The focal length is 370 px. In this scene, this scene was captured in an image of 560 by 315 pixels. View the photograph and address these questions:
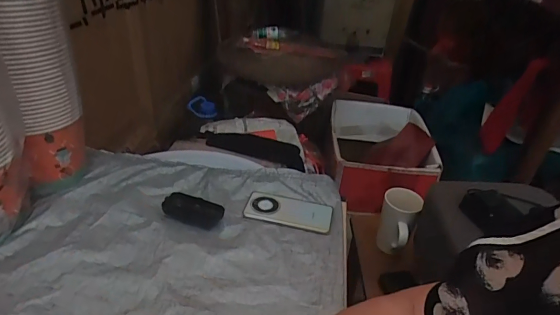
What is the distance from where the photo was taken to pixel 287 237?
2.140 feet

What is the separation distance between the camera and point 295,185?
77.2 cm

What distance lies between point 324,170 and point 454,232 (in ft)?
1.59

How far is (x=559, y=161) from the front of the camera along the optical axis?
159.8 cm

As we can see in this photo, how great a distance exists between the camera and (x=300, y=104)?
1.42m

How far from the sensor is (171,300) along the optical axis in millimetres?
526

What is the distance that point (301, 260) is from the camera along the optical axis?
0.61m

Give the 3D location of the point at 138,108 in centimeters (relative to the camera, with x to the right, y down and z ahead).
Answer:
(-43.0, -14.9, 114.0)

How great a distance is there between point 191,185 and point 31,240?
0.900 ft

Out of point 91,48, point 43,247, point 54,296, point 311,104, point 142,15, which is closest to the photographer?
point 54,296

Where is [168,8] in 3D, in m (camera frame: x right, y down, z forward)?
(-0.345, -0.461, 1.159)

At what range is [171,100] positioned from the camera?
1.48 meters

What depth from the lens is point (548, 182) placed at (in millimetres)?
1616

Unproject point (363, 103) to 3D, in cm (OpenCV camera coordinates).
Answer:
(40.0, -25.9, 178.7)

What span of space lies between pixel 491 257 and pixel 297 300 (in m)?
0.31

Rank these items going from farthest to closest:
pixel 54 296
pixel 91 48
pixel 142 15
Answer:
pixel 142 15, pixel 91 48, pixel 54 296

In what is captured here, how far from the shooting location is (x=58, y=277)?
540 mm

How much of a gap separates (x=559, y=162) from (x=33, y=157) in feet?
6.17

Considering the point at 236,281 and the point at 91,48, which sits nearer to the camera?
the point at 236,281

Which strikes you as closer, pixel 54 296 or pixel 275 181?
pixel 54 296

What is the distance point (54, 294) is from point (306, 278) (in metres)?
0.36

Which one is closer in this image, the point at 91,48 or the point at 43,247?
the point at 43,247

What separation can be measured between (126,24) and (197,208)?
63.4 cm
